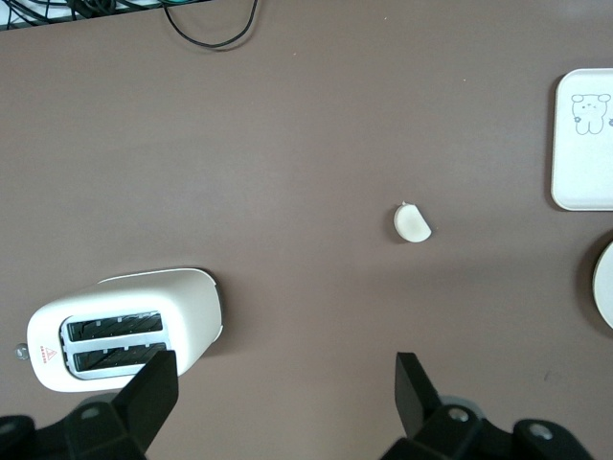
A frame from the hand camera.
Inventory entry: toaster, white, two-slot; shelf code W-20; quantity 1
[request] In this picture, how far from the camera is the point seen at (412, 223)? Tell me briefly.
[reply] Around 58.0 centimetres.
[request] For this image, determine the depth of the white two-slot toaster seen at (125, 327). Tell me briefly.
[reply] It's about 53.3 centimetres away.
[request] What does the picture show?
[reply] It shows a brownish-grey surface with a white toaster and a few other white items, seen from above with black gripper parts at the bottom.
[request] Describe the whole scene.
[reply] A white two-slot toaster lies on a plain brownish-grey surface, with a small white object to its right and a white tray with an animal drawing at the right edge. Part of a round white item also shows at the right edge, and dark cables run along the top left. Black gripper parts reach in from the bottom.
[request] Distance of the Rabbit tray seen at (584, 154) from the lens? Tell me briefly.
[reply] 59.2 centimetres, roughly.
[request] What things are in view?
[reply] A white toaster, a small white object, a white tray with an animal drawing, part of a round white item, dark cables and black gripper parts.
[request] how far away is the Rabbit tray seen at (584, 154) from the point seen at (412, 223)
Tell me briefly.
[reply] Roughly 30.4 centimetres in a straight line.
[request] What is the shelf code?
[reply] The shelf code is W-20.
